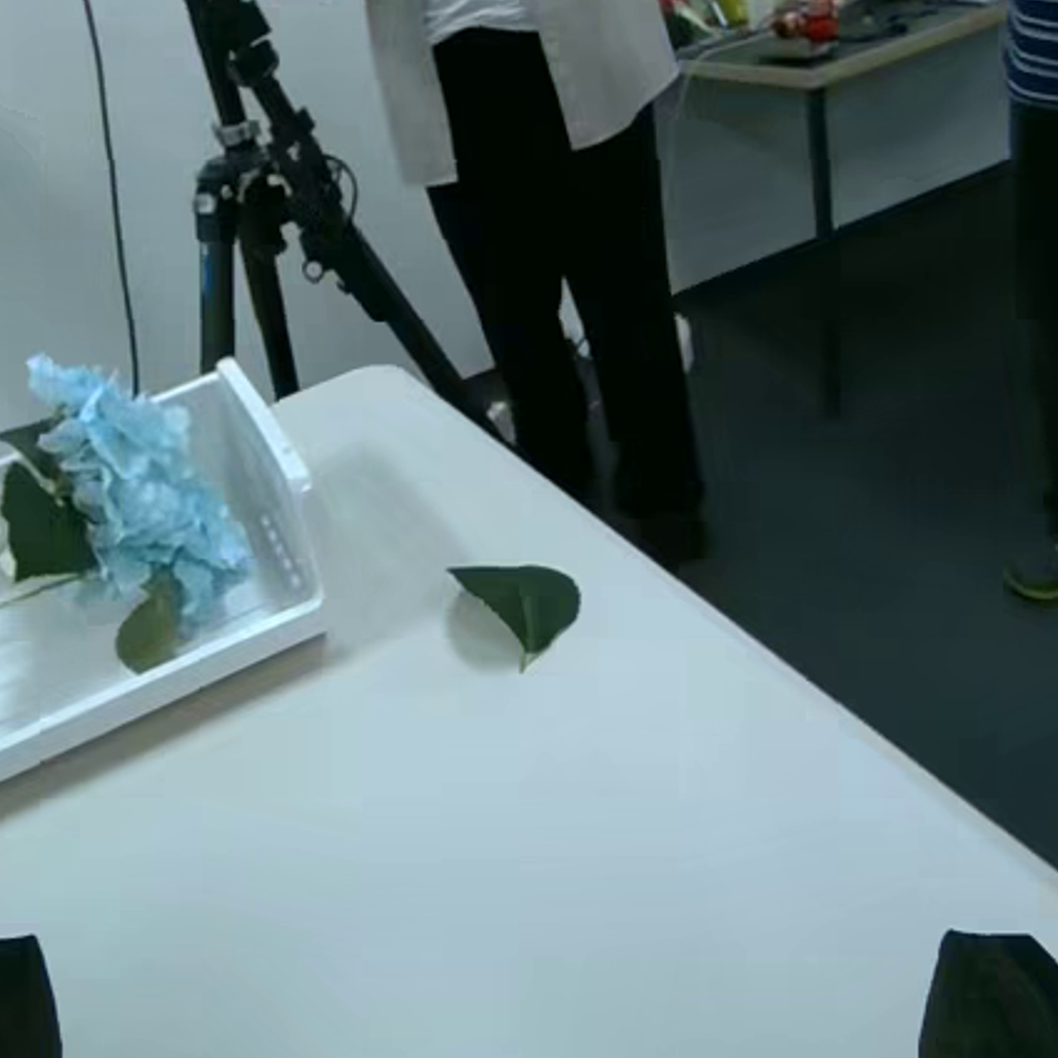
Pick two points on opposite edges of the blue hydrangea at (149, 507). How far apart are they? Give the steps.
Real size ≈ 19.4 cm
Opposite edges: (84, 368), (201, 619)
Apparent size = √((201 - 84)² + (619 - 368)²) = 277 px
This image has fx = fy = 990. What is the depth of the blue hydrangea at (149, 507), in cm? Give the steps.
Depth = focal length · real size / apparent size = 990 · 19.4 / 277 = 69.3 cm
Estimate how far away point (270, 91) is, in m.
1.01
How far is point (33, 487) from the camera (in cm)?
63.6
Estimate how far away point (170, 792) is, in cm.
58.2
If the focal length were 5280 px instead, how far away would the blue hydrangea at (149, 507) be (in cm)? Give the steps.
Depth = focal length · real size / apparent size = 5280 · 19.4 / 277 = 369.8 cm
